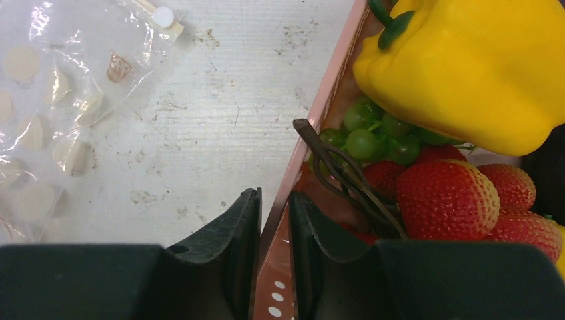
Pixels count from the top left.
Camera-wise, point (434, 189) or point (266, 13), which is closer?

Point (434, 189).

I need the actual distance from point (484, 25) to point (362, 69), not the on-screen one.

Approximately 5.0 cm.

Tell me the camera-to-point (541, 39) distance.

Approximately 10.7 cm.

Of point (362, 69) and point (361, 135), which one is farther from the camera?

Point (361, 135).

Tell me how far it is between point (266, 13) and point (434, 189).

Approximately 17.5 cm.

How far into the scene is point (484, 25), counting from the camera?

Approximately 10.8 cm.

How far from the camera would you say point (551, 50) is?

Approximately 10.7 cm.

